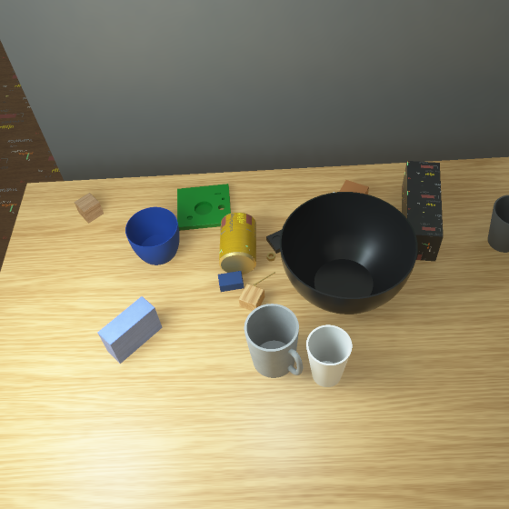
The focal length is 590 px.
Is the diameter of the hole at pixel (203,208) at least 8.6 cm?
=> no
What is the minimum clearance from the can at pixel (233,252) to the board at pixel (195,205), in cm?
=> approximately 2.4 cm
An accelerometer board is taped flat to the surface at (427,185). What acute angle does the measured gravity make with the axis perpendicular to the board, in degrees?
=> approximately 0°
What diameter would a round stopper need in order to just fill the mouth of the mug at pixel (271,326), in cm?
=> approximately 8.3 cm
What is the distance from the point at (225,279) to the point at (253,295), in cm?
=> approximately 7.0 cm
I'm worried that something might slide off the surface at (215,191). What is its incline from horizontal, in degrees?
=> approximately 1°
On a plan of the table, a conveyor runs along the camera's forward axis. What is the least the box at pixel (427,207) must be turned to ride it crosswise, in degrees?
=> approximately 81°
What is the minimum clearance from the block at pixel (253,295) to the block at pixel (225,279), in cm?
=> approximately 1.0 cm
